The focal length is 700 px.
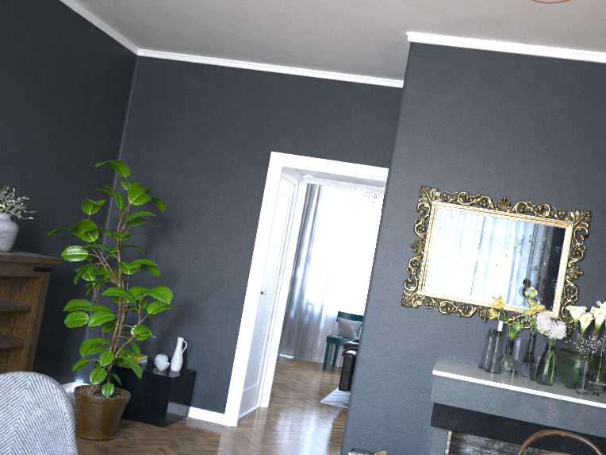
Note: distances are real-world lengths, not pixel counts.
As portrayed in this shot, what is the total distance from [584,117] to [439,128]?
0.89 meters

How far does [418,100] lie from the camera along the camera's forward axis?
4.51m

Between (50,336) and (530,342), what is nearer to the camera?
(530,342)

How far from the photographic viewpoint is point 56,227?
5099 mm

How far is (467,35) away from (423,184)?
972 mm

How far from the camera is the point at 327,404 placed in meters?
7.28

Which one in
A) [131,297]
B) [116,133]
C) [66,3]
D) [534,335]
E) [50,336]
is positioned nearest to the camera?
[534,335]

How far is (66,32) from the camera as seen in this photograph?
5.22m

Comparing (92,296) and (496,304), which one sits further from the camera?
(92,296)

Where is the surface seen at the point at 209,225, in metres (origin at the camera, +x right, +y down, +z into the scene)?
(-0.79, -0.01, 5.97)

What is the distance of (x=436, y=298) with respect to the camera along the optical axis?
436cm

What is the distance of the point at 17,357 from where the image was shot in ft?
15.4

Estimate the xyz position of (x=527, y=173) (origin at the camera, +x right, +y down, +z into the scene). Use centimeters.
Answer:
(140, -34, 432)

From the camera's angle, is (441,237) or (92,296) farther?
(92,296)

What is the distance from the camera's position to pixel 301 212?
6.77 m

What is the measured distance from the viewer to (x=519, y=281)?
4258 mm

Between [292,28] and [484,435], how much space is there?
9.68 feet

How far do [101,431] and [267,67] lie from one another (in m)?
3.14

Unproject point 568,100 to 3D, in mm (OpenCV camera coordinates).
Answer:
(1645, -787, 4301)

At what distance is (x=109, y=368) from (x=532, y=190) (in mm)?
3031

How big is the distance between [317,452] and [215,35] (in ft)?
10.7

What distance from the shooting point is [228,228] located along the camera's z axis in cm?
593

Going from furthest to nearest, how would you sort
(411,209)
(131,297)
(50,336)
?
(50,336) → (131,297) → (411,209)
